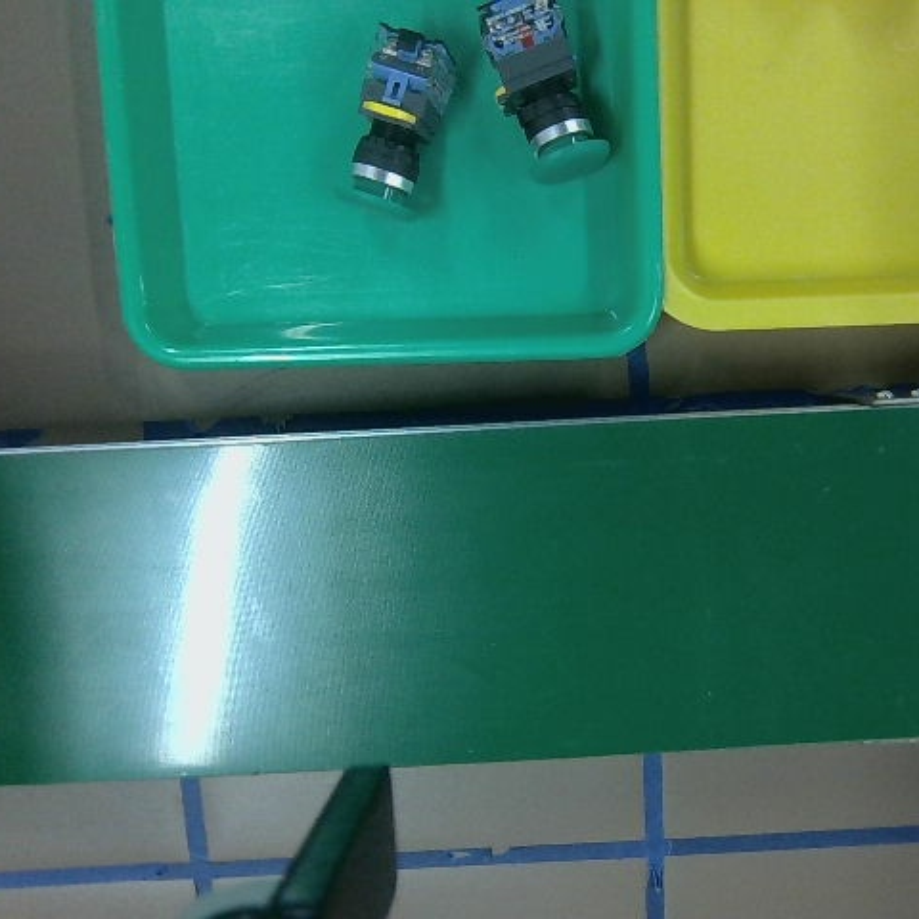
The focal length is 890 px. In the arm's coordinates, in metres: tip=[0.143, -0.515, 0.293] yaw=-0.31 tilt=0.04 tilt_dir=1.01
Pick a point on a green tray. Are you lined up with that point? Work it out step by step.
Green tray: at (257, 259)
Where the gripper would land: (615, 555)
Offset right in the picture ≈ -0.168 m
Offset up in the picture ≈ 0.138 m
Picture right, in the arm's axes = (cos(yaw), sin(yaw)) = (cos(-0.31), sin(-0.31)) = (0.952, -0.305)
Picture up, in the arm's axes = (-sin(yaw), cos(yaw)) = (0.305, 0.952)
Move = offset right × picture right + offset up × picture up = -0.168 × (0.952, -0.305) + 0.138 × (0.305, 0.952) = (-0.118, 0.183) m
New position = tip + move = (0.143, -0.515) + (-0.118, 0.183) = (0.025, -0.332) m
Length of the move = √((-0.118)² + 0.183²) = 0.218 m
Lined up (within 0.02 m)? 0.218 ≥ 0.02, so no
